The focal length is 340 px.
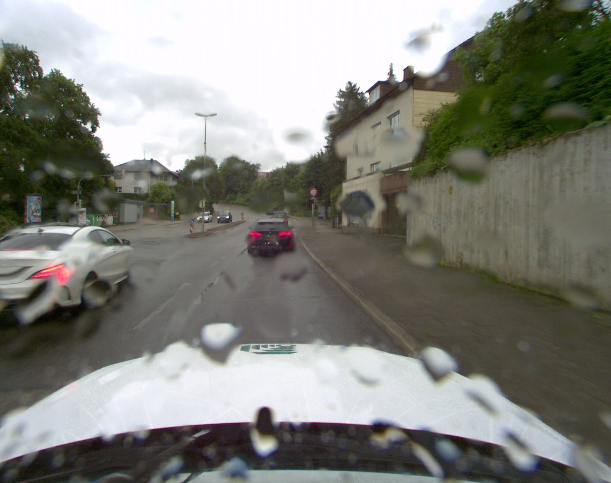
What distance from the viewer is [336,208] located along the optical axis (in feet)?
115

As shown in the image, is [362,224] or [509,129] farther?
[362,224]

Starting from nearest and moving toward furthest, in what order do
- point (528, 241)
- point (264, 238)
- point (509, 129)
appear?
point (528, 241), point (509, 129), point (264, 238)

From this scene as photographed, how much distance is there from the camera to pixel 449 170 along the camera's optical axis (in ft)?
31.9

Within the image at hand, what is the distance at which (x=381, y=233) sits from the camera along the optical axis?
19.4 m

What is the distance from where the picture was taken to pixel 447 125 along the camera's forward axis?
10.8m

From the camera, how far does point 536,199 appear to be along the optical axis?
6.65 m

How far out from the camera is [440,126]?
11256 mm

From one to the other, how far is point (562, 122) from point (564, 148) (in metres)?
1.02

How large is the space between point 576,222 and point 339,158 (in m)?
42.4

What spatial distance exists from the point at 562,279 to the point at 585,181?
1.60m

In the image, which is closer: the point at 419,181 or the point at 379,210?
the point at 419,181

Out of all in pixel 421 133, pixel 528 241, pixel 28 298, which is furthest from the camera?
pixel 421 133

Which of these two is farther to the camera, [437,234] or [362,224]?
[362,224]

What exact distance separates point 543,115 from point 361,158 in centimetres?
2160

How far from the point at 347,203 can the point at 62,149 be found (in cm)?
3116

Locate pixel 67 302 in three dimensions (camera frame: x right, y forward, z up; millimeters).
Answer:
(-3498, 4659, -881)

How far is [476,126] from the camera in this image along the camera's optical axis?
9435 millimetres

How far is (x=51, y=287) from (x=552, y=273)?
795 cm

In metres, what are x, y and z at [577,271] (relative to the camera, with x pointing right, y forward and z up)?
(4.14, 5.90, -0.42)

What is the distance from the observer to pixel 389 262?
10.5m

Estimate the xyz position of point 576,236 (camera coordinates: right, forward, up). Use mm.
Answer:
(4153, 5913, 116)

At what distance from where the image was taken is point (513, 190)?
727 cm
